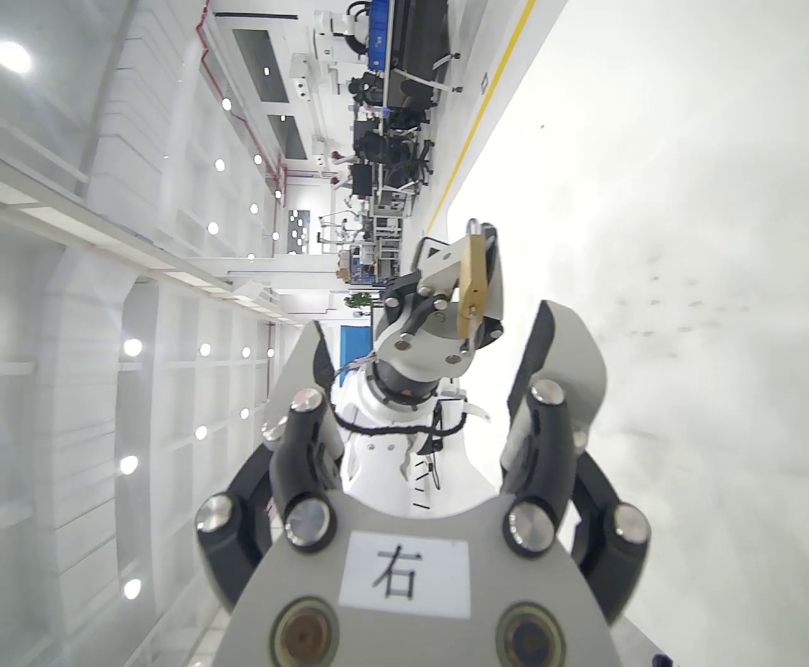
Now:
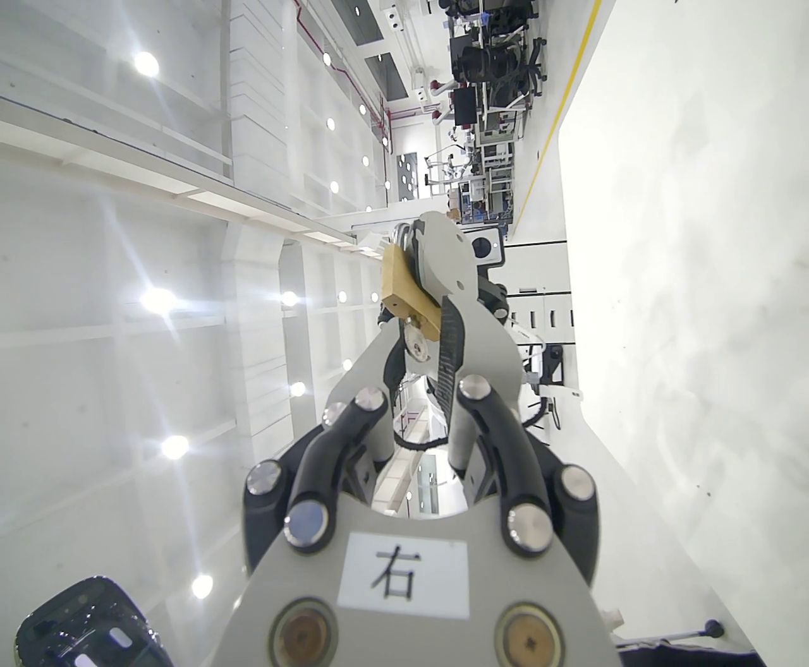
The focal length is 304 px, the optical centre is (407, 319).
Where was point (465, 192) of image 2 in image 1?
[356, 255]
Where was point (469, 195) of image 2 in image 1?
[360, 258]
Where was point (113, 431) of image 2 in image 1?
out of view
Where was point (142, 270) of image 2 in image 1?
out of view
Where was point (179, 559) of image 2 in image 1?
out of view
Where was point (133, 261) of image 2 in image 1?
out of view
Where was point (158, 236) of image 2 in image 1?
out of view
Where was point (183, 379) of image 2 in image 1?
out of view
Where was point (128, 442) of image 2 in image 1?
out of view
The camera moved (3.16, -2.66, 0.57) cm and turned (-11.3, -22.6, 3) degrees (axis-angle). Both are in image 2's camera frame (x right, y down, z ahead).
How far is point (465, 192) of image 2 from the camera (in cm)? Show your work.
Match in image 1: (356, 255)
Lens distortion: small
Without the rotation = (356, 255) rotated by (11.3, 22.6, -3) degrees = (473, 187)
Disparity in x = 473 - 465 = 8 px, too small to triangulate
Depth by eye ~ 617.5 cm
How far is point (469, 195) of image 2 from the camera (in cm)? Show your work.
Match in image 1: (360, 258)
Lens distortion: small
Without the rotation = (360, 258) rotated by (11.3, 22.6, -3) degrees = (478, 189)
Disparity in x = 478 - 469 = 9 px, too small to triangulate
Depth by eye ~ 615.1 cm
